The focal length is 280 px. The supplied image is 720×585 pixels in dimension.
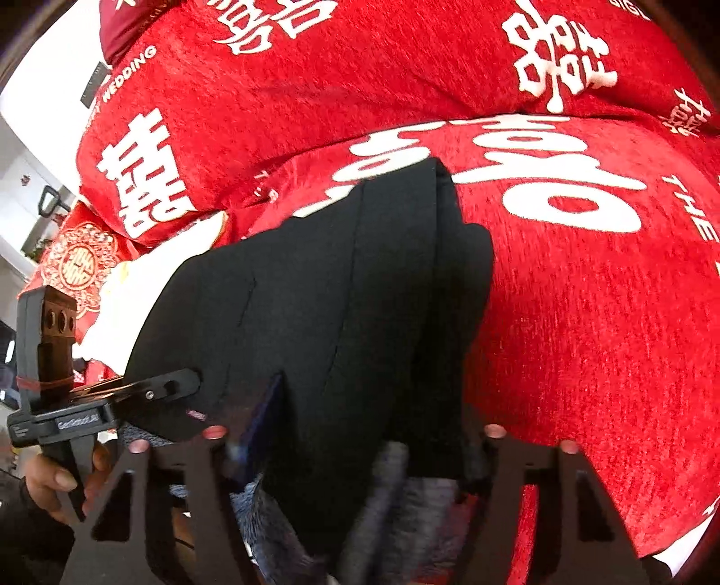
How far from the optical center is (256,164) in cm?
44.1

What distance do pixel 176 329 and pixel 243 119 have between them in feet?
1.301

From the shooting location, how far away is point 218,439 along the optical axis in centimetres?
6.9

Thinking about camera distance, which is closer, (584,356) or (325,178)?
(584,356)

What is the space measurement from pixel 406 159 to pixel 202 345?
0.297 m

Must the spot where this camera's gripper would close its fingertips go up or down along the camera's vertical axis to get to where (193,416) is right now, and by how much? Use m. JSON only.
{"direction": "down", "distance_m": 0.036}

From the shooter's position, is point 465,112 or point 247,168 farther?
point 247,168

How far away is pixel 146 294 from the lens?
1.480 ft

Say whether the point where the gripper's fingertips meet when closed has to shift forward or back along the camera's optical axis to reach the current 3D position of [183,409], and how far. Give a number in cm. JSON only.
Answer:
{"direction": "forward", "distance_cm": 2.6}

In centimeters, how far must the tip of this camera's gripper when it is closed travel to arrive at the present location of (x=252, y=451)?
6.5

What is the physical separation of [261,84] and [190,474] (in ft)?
1.596

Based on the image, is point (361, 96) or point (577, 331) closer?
point (577, 331)

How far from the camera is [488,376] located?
13.3 centimetres

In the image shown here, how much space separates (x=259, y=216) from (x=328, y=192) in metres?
0.215

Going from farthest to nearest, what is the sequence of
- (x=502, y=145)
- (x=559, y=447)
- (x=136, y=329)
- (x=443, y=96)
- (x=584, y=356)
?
(x=136, y=329) → (x=443, y=96) → (x=502, y=145) → (x=584, y=356) → (x=559, y=447)

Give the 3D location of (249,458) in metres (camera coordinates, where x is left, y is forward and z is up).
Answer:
(0.031, 0.069, -0.045)

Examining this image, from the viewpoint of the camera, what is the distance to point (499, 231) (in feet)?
0.573

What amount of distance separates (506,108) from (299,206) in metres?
0.339

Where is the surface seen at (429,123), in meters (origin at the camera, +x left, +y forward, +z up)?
(-0.113, 0.339, 0.273)

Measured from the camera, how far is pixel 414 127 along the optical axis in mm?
346

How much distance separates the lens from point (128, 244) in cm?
63.9

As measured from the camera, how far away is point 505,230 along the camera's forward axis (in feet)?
0.567

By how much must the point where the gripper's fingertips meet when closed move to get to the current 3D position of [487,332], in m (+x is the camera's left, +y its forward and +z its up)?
(-0.075, 0.016, 0.022)

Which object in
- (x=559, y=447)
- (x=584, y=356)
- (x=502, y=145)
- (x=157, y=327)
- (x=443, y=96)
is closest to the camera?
(x=559, y=447)

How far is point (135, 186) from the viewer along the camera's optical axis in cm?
51.2

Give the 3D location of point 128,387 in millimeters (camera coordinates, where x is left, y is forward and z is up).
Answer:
(146, 131, -52)
